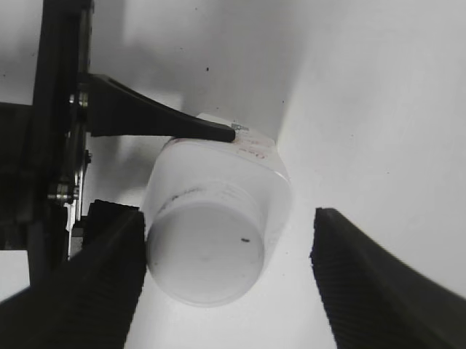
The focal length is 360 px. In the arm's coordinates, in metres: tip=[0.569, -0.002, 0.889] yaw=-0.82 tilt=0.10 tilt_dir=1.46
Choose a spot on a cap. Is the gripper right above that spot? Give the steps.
Cap: pixel (205, 253)
Going straight down, the gripper lands at: (231, 236)
Gap right in the image ~ -0.008 m
Gap up in the image ~ -0.005 m
Image right, in the arm's axes = (cos(yaw), sin(yaw)) = (cos(-0.82), sin(-0.82)) = (0.682, -0.731)
Image up, in the arm's axes = (-sin(yaw), cos(yaw)) = (0.731, 0.682)
Move = gap right * image right + gap up * image up = -0.008 * (0.682, -0.731) + (-0.005) * (0.731, 0.682) = (-0.009, 0.002) m
New position = tip + move = (0.569, -0.002) + (-0.009, 0.002) = (0.560, 0.000) m
Distance to move = sqrt((-0.009)**2 + 0.002**2) = 0.009 m
Lined up (within 0.02 m)? 0.009 < 0.02, so yes
